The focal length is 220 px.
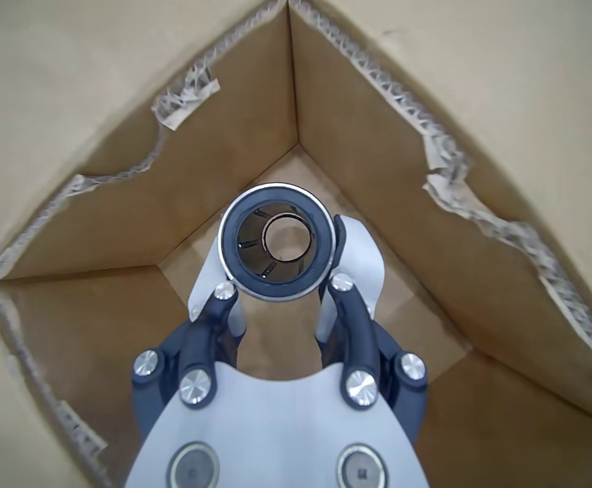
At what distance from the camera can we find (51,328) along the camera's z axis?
0.405 ft

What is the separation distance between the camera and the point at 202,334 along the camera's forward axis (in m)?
0.072

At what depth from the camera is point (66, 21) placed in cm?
8.8

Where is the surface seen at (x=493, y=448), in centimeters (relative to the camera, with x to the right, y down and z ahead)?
(14.4, 14.6, 12.7)

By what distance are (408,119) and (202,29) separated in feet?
0.336

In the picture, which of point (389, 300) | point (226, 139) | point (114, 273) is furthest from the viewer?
point (389, 300)

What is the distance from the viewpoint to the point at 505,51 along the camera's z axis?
0.251ft

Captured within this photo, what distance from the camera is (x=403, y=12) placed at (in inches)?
3.32

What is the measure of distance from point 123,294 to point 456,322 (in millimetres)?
314

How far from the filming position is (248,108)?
0.144m

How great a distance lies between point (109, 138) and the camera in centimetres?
10.3

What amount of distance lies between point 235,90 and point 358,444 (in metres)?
0.160

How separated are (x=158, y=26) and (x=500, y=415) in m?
0.323

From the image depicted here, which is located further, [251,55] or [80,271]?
[80,271]

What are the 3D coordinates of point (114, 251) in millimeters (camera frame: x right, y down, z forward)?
(-140, 12, 176)

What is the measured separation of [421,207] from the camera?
5.08 inches

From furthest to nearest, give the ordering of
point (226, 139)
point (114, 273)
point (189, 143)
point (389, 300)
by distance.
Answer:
point (389, 300), point (114, 273), point (226, 139), point (189, 143)

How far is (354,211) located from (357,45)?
16.0 cm

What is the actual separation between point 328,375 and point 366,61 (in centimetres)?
12.3

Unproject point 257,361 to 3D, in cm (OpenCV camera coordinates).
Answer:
(-3.1, 13.5, 23.6)

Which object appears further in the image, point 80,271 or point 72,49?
point 80,271

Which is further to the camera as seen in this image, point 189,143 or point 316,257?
point 189,143

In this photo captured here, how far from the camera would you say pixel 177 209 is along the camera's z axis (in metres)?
0.190
